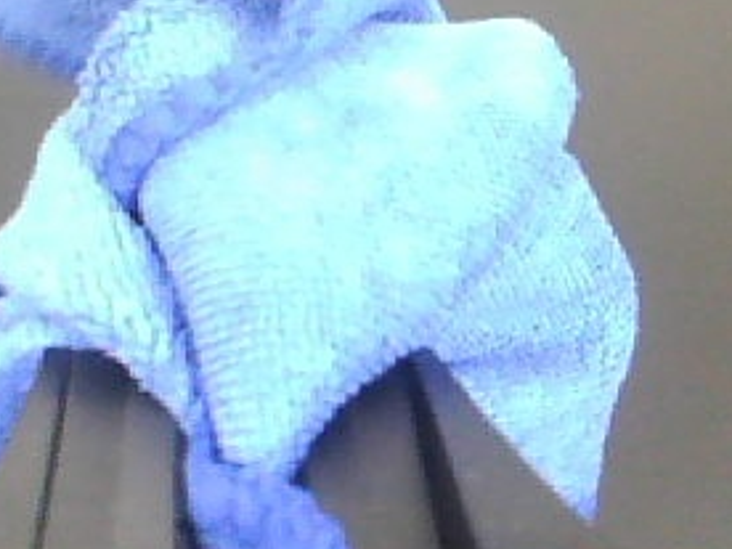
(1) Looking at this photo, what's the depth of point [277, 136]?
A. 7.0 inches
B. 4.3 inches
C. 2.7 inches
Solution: B
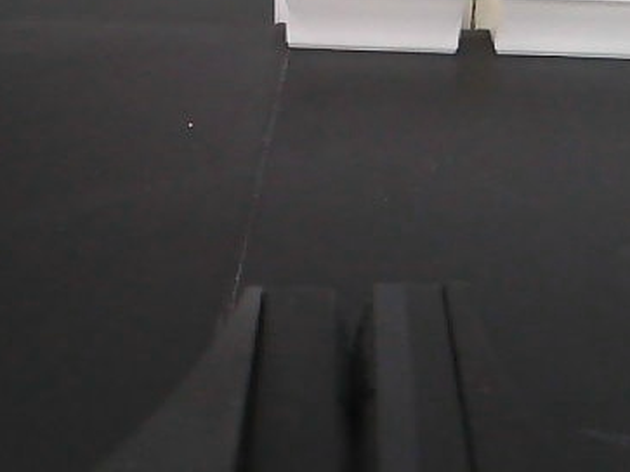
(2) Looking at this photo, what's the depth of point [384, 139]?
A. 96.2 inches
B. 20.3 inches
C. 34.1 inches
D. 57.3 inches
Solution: B
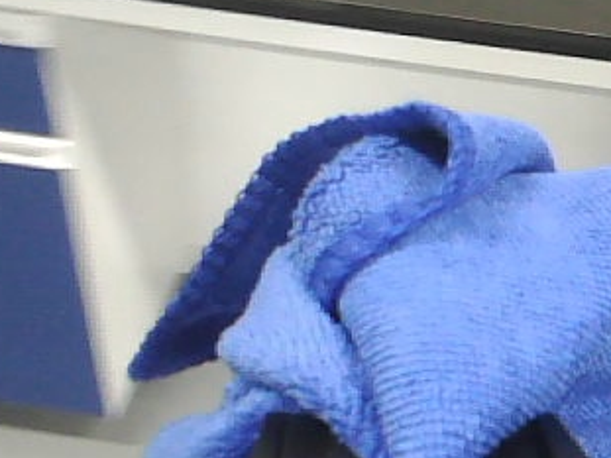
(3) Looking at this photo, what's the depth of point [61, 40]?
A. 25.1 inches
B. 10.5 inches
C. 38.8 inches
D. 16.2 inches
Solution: C
